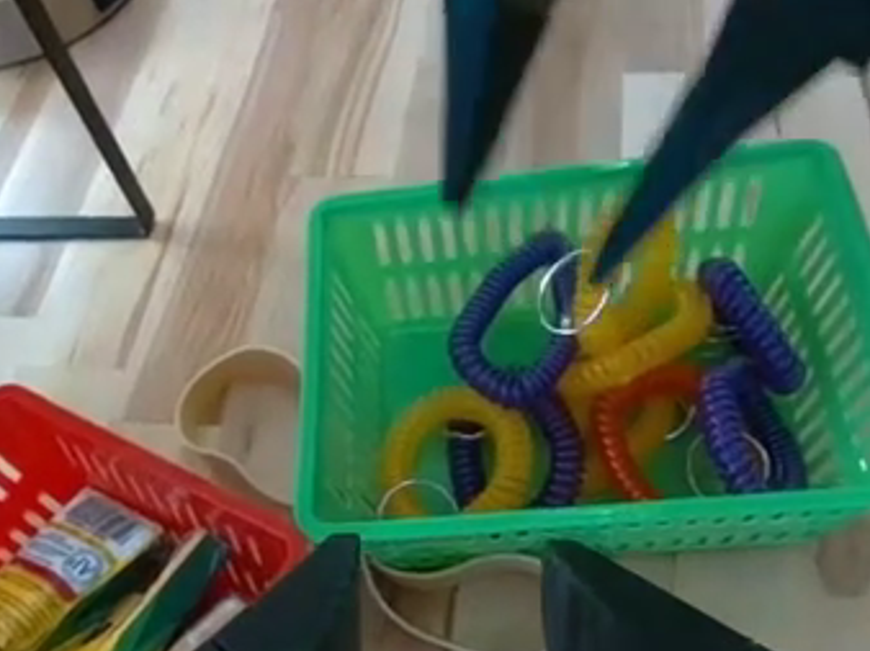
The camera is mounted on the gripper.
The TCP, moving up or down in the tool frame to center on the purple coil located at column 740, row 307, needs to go 0.01m up.
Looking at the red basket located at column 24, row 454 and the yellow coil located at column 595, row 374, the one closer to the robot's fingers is the yellow coil.
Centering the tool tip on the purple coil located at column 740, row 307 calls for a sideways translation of 0.09m right.
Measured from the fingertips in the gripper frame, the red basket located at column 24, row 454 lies 0.12m left, 0.03m down and 0.14m forward.
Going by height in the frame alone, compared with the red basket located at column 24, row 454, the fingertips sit lower.
